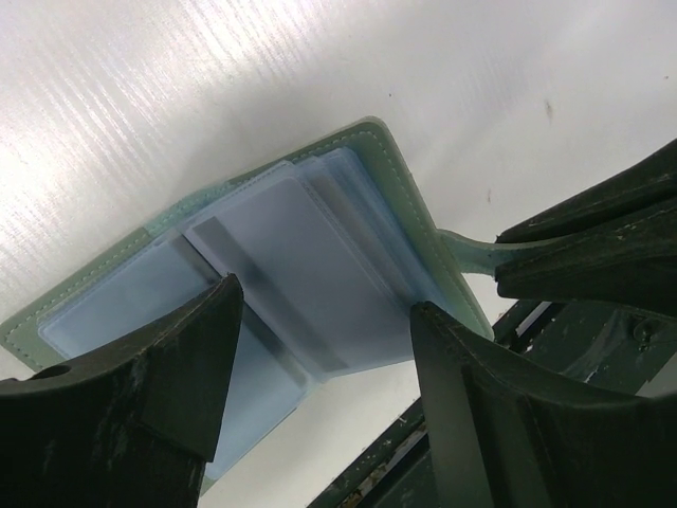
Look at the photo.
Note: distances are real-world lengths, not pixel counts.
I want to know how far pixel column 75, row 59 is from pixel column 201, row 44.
4.1 centimetres.
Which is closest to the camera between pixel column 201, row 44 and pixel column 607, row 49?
Pixel column 201, row 44.
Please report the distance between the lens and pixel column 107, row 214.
14.5 centimetres.
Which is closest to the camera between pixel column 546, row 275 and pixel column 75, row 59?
Pixel column 546, row 275.
